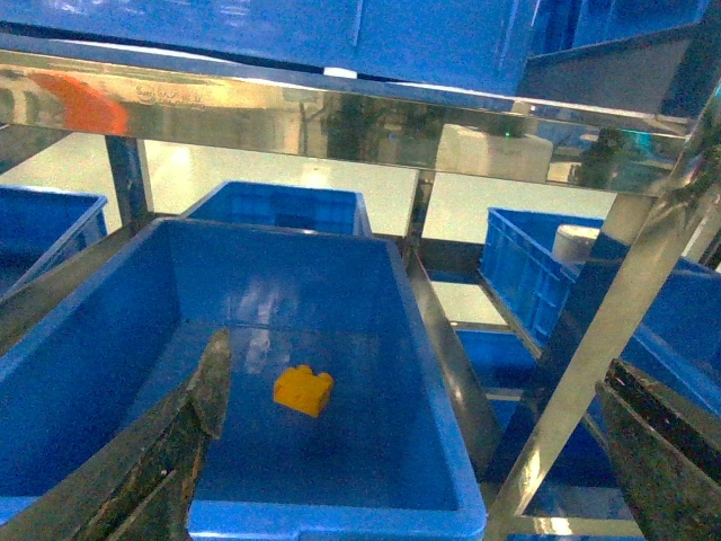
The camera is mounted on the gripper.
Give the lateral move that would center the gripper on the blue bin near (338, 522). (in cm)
left 2.7 cm

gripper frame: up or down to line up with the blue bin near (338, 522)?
down

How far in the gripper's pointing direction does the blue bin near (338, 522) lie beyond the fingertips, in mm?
81 mm

